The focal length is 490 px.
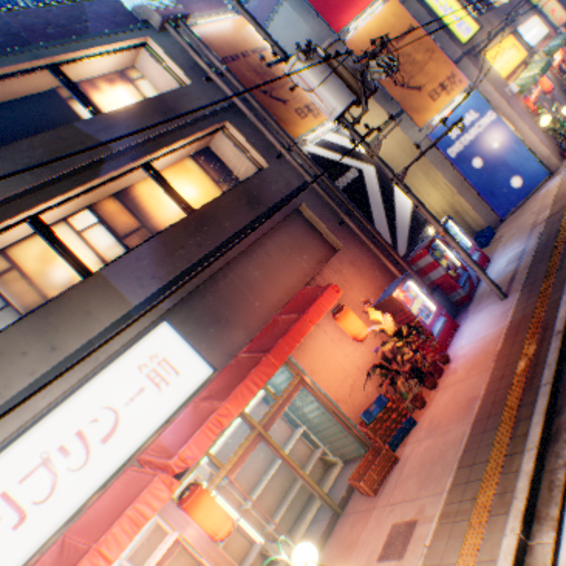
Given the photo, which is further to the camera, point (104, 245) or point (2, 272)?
point (104, 245)

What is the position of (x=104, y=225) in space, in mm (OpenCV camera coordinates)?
(-3870, -1344, 11628)

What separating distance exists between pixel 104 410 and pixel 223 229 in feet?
15.1

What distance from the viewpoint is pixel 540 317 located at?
979 cm

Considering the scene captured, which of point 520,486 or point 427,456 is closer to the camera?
point 520,486

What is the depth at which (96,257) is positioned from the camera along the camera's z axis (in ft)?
36.8

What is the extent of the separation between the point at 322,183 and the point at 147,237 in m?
5.17

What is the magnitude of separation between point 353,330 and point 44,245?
6733 mm

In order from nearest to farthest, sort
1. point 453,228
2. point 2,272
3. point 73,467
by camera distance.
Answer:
point 73,467, point 2,272, point 453,228

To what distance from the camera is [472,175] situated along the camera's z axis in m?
17.6

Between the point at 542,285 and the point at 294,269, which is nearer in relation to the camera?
the point at 542,285

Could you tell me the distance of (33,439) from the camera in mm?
8579

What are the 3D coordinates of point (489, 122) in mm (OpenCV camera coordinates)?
(7835, -6095, 17448)

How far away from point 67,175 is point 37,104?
2.93 meters

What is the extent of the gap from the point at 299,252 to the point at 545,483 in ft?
26.4

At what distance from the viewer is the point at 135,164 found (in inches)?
454

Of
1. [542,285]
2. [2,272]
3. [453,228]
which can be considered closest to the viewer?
[2,272]

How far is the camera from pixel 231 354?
35.6 ft

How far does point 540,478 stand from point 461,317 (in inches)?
282

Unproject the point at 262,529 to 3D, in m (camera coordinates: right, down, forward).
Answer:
(-0.36, 5.23, 11.21)

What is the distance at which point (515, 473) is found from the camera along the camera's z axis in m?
6.92

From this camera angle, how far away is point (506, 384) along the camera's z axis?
8.92 m

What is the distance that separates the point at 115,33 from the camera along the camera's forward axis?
1289cm
